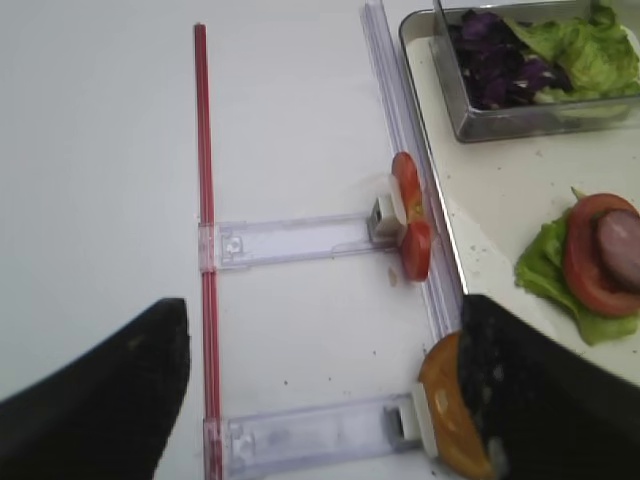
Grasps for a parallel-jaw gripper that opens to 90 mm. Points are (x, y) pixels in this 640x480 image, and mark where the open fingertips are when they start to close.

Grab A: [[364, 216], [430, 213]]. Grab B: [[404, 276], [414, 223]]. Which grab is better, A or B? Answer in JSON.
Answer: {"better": "A", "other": "too_narrow"}

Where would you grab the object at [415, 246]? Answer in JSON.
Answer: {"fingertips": [[366, 229], [434, 216]]}

